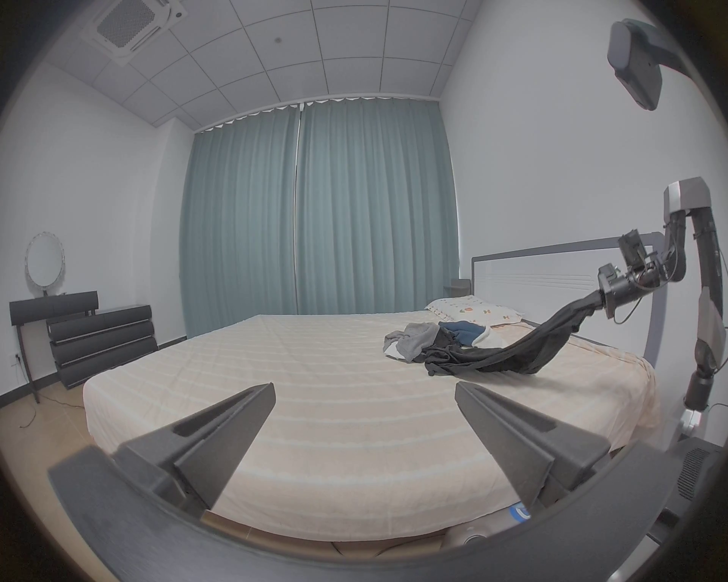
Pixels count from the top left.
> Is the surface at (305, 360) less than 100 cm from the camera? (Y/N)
Y
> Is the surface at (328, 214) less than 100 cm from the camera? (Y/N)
N
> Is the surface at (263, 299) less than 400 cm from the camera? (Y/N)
Y
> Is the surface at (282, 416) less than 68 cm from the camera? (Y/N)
Y
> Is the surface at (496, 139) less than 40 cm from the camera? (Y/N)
N
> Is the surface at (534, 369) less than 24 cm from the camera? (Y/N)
N
